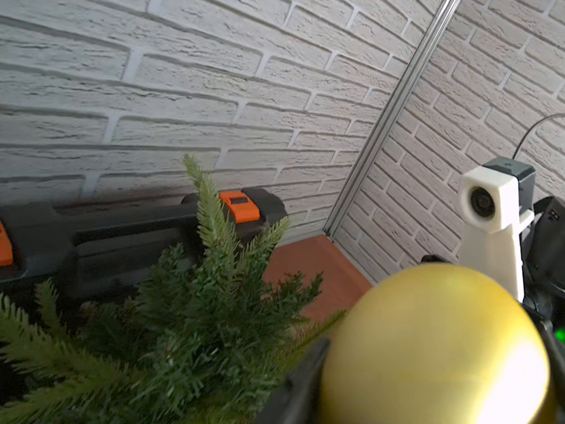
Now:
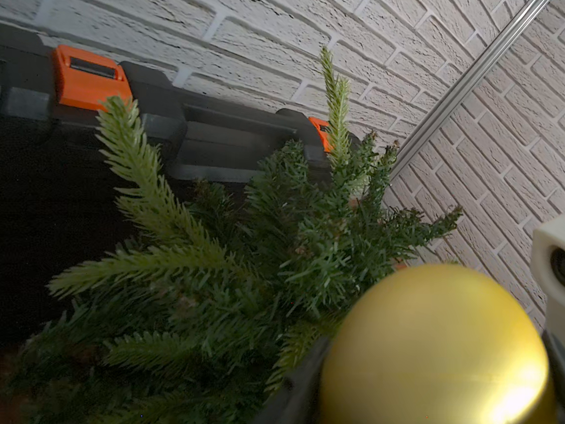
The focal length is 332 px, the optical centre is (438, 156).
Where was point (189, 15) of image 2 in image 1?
[80, 127]
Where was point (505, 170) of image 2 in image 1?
[447, 176]
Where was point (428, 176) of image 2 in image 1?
[380, 196]
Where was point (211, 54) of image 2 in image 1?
[115, 154]
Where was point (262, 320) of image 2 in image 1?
[145, 421]
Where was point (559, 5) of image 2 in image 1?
[465, 12]
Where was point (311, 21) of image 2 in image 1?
[212, 95]
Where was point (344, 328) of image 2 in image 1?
on the gripper
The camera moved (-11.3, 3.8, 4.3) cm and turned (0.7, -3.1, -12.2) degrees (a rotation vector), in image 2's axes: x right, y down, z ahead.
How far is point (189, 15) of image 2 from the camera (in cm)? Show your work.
Match in image 1: (80, 127)
Lens distortion: small, but non-square pixels can throw off triangulation
Depth ≈ 39.8 cm
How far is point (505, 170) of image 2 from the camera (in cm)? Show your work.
Match in image 1: (447, 176)
Lens distortion: small
Without the rotation = (447, 176) rotated by (-0.7, 3.1, 12.2) degrees = (460, 183)
Shift in x = 460 - 505 = -45 px
Pixels from centre = 460 - 438 = 22 px
Depth = (focal length * move right - pixels from centre * move ahead) / shift = (332 * (-11.3) - 22 * 4.3) / (-45) = (-3751.6 - 94.6) / (-45) = -3846.2 / (-45) = 85.5 cm
